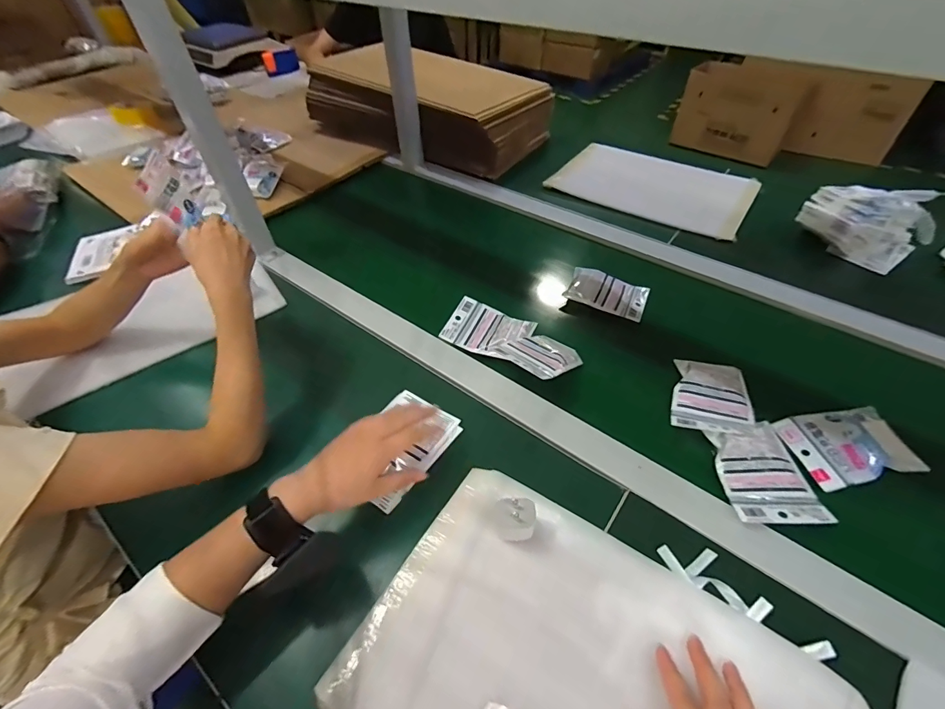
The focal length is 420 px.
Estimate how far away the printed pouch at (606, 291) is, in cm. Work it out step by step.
Edges: (570, 280), (645, 307)
Actual span ≈ 13.6 cm
Span in pixels = √((645 - 570)² + (307 - 280)²) = 80 px
Depth = focal length · actual span / span in pixels = 420 · 13.6 / 80 = 71.4 cm
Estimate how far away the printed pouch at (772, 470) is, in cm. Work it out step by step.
Edges: (703, 432), (837, 522)
Actual span ≈ 19.1 cm
Span in pixels = √((837 - 703)² + (522 - 432)²) = 161 px
Depth = focal length · actual span / span in pixels = 420 · 19.1 / 161 = 49.8 cm
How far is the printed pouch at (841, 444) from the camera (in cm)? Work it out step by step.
Edges: (772, 425), (929, 470)
Actual span ≈ 20.3 cm
Span in pixels = √((929 - 772)² + (470 - 425)²) = 163 px
Depth = focal length · actual span / span in pixels = 420 · 20.3 / 163 = 52.3 cm
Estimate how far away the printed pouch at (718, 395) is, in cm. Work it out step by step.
Edges: (670, 411), (754, 411)
Actual span ≈ 11.3 cm
Span in pixels = 754 - 670 = 84 px
Depth = focal length · actual span / span in pixels = 420 · 11.3 / 84 = 56.5 cm
